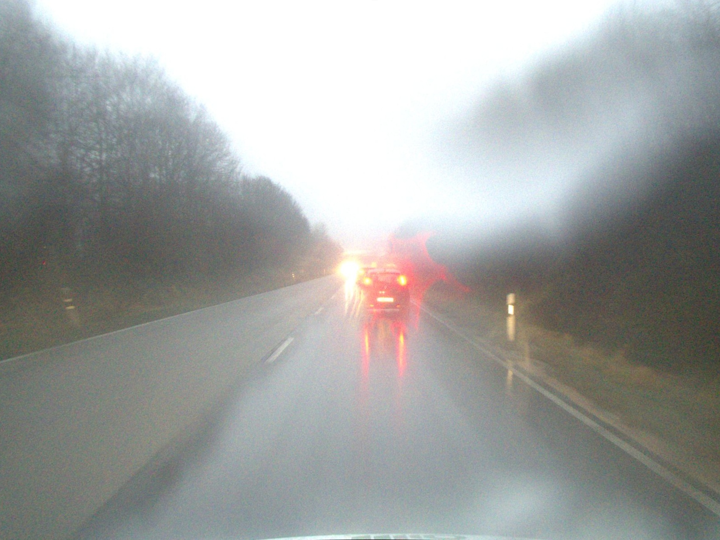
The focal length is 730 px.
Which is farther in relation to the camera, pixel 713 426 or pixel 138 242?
pixel 138 242

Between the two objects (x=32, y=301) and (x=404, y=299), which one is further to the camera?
(x=404, y=299)

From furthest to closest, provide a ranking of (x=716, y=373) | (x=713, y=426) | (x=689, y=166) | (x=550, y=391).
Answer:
(x=689, y=166) > (x=716, y=373) > (x=550, y=391) > (x=713, y=426)

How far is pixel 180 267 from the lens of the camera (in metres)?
38.9

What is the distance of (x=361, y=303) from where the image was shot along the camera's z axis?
22.8 metres

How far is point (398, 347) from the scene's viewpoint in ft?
75.5

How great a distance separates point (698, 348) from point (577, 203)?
15.3 metres

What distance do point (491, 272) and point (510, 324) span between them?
1.14 m

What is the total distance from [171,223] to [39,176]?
530 inches

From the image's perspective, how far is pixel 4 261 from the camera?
811 inches

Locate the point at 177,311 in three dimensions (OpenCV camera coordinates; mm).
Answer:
(-5532, 1209, 22170)

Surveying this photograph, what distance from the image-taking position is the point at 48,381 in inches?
370

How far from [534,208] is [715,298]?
24.2 m

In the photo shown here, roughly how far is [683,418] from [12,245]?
19569mm

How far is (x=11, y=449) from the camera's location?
6.08 metres

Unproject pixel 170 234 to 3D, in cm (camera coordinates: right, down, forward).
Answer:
(-978, -175, 3764)

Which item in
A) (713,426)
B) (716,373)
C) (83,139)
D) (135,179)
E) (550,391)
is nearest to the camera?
(713,426)

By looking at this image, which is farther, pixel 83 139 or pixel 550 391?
pixel 83 139

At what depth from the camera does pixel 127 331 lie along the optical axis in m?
16.7

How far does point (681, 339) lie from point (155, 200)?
79.6 feet

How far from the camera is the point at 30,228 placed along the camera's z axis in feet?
71.6

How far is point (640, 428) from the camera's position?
23.6ft

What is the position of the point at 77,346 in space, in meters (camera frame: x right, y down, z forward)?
(-5.28, 1.36, 13.67)
